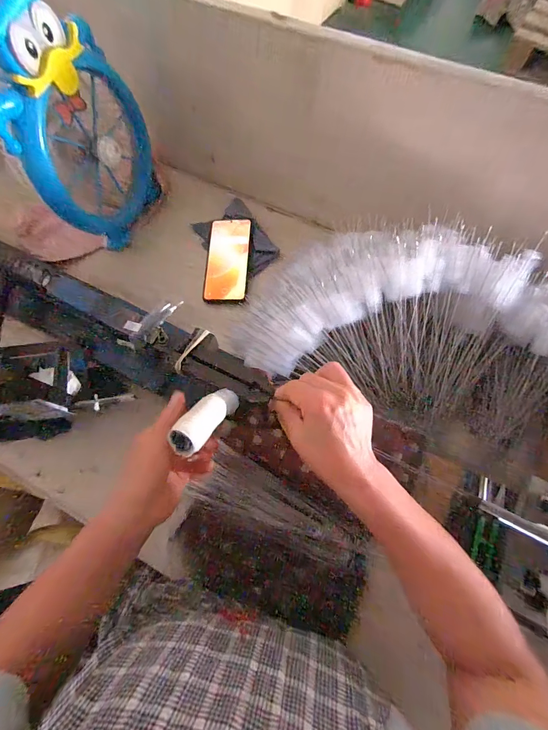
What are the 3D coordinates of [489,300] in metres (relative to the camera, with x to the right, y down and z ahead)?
(0.267, -0.080, 0.406)

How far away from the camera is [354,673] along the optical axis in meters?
0.260

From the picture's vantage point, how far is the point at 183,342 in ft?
1.207

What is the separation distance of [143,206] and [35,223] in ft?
0.682

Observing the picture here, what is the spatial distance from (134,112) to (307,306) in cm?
44.8

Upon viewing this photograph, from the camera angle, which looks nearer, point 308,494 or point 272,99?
point 308,494

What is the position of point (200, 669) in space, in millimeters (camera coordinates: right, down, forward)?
(-53, 220, 237)

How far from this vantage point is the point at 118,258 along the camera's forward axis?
2.038ft

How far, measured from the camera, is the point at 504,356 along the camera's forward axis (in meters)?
0.441

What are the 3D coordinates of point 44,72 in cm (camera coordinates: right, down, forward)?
(-27.4, -34.8, 39.1)

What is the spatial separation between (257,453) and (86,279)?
436 mm

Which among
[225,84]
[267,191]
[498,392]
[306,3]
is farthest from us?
[306,3]

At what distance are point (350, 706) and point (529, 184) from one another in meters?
0.625

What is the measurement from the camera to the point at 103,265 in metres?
0.607

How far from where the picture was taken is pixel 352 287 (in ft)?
1.283

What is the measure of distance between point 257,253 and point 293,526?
44.2 cm

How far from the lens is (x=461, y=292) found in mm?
399

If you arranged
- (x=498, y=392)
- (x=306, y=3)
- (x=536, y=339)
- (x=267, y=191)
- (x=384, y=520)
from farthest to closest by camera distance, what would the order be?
(x=306, y=3)
(x=267, y=191)
(x=498, y=392)
(x=536, y=339)
(x=384, y=520)

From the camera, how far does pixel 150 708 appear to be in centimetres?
20.7

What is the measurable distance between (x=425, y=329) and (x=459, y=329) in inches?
1.73

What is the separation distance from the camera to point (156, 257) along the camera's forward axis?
2.153 feet

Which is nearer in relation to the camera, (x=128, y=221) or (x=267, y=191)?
(x=128, y=221)

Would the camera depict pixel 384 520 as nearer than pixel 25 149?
Yes
